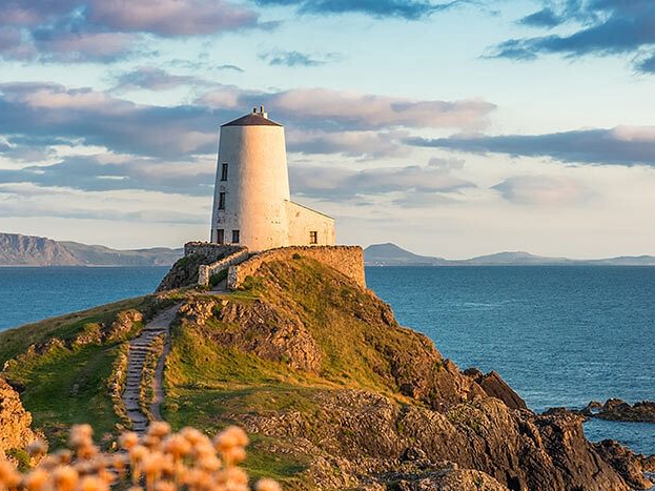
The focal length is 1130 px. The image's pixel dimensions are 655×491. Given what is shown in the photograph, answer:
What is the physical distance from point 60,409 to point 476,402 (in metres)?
23.3

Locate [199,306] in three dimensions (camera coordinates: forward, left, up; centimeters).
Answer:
(5797, 653, -310)

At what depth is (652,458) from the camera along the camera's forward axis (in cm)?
6434

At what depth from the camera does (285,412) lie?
43.5m

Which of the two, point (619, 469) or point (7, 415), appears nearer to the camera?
point (7, 415)

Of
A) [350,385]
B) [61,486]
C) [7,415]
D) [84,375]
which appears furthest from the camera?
[350,385]

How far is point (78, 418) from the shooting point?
4033 centimetres

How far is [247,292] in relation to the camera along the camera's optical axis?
6381 cm

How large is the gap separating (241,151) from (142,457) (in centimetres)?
7363

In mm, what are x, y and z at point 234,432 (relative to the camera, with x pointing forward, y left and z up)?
(6470, 523, -1058)

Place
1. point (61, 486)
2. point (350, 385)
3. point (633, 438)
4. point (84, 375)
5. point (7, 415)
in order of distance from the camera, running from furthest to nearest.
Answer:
1. point (633, 438)
2. point (350, 385)
3. point (84, 375)
4. point (7, 415)
5. point (61, 486)

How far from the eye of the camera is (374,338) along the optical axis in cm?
6864

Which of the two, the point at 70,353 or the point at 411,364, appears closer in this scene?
the point at 70,353

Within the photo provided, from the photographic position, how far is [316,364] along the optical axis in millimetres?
57500

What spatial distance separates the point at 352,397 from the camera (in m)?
47.3

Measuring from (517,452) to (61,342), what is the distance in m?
22.2

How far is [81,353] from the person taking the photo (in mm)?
52790

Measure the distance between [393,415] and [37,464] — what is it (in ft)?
138

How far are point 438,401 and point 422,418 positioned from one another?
1666 centimetres

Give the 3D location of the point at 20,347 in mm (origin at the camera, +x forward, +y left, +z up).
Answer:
(54792, 14724, -4887)

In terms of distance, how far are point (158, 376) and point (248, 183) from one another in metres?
32.1

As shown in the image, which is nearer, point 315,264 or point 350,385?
point 350,385

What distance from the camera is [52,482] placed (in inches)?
237
